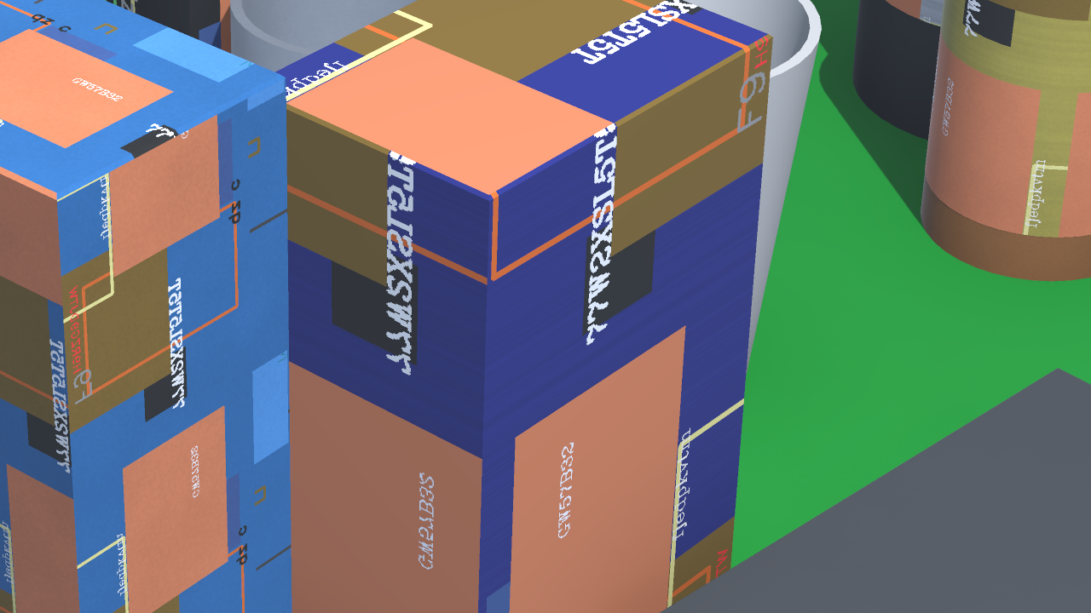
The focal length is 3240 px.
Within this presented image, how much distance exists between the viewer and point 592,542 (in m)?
0.754

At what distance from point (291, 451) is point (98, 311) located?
0.175m

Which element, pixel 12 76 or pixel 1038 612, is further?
pixel 1038 612

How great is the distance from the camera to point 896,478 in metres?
0.816

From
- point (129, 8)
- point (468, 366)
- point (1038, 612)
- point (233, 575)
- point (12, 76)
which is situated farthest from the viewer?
point (129, 8)

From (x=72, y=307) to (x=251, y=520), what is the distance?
0.084 meters

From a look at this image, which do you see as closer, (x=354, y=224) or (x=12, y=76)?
(x=12, y=76)

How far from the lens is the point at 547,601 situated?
29.42 inches

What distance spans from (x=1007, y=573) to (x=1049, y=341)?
147 millimetres

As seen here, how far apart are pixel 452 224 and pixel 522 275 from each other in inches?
0.81

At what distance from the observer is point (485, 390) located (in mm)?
693

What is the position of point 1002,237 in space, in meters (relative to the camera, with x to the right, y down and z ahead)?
(0.133, -0.020, 0.940)

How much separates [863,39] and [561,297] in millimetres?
347

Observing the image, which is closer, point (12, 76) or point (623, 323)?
point (12, 76)

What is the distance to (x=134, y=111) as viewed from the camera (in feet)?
1.901

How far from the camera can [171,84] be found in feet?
1.930

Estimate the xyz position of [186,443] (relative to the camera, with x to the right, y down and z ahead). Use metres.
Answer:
(-0.068, 0.026, 0.610)

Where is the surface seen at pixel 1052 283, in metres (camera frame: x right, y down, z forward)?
(0.148, -0.007, 0.943)

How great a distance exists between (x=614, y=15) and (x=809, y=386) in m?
0.188

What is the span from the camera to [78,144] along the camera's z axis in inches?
22.40

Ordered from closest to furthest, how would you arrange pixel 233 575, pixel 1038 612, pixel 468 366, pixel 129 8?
pixel 233 575 → pixel 468 366 → pixel 1038 612 → pixel 129 8

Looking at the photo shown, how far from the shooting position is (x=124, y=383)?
1.928 feet

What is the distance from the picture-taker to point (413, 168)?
67.8 centimetres
